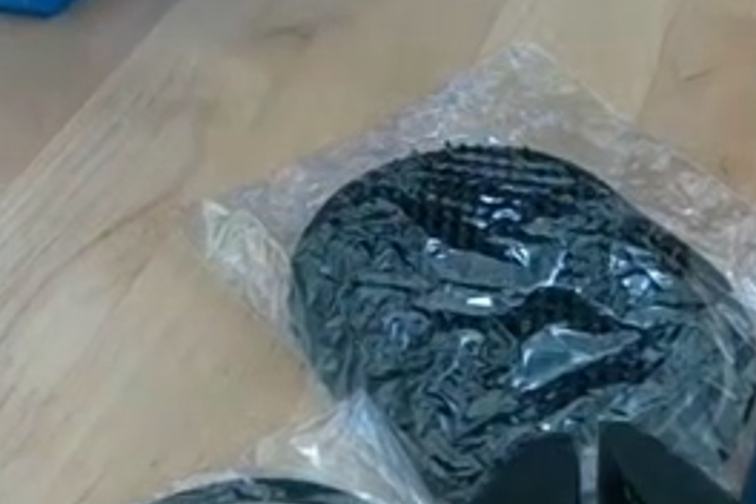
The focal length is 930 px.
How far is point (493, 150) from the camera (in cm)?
21.0
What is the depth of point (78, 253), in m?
0.20
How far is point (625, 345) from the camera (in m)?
0.17
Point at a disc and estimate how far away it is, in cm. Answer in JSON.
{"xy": [505, 307], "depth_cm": 17.8}
